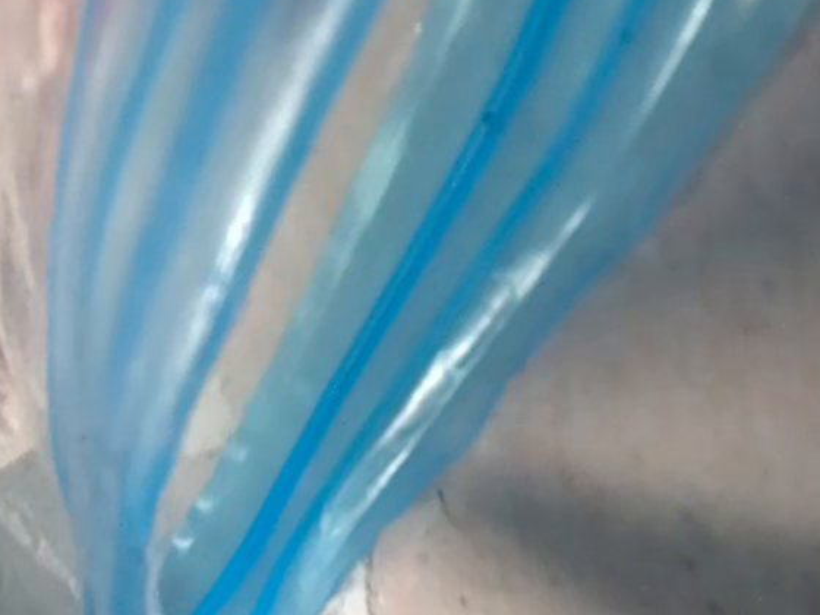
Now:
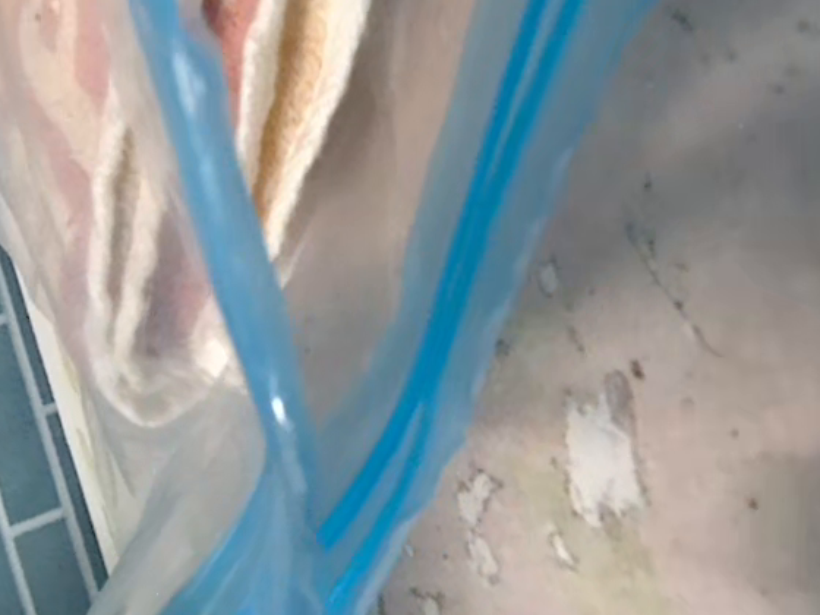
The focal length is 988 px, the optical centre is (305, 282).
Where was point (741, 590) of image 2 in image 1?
out of view
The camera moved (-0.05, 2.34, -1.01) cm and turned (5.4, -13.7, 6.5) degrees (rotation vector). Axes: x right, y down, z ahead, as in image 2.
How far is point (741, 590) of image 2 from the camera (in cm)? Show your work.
Same point in image 1: out of view, so can't triangulate
Depth ≈ 11.3 cm
